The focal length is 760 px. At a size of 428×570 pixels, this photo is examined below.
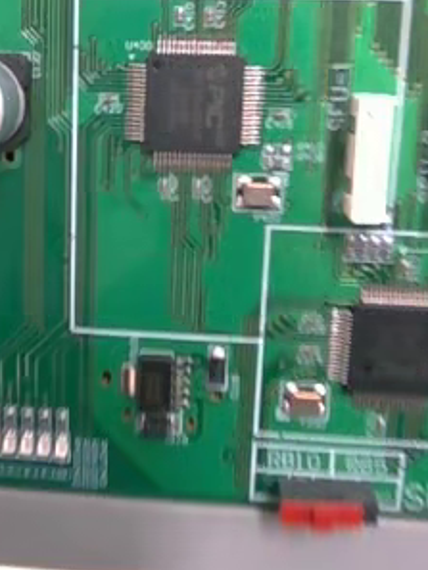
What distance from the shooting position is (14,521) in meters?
0.09

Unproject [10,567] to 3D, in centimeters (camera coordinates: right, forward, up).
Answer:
(-2.4, 9.2, -3.4)

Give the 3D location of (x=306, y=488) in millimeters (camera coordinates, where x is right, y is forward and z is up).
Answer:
(10, 87, -22)

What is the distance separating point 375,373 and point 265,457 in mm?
16

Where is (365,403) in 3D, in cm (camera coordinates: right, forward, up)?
(1.6, 8.6, -1.3)

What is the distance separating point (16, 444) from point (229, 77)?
0.05 meters

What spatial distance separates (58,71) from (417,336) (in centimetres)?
4.7

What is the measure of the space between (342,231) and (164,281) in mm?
19

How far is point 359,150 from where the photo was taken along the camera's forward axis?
0.07 metres

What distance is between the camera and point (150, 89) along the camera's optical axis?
0.07m

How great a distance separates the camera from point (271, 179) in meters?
0.08

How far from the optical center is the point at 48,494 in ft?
0.29

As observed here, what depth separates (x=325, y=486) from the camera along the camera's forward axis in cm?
8.7

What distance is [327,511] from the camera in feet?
0.27

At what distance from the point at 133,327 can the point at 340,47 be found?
0.04m

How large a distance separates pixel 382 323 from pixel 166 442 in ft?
0.09

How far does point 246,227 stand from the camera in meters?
0.08

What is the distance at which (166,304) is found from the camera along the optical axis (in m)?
0.08
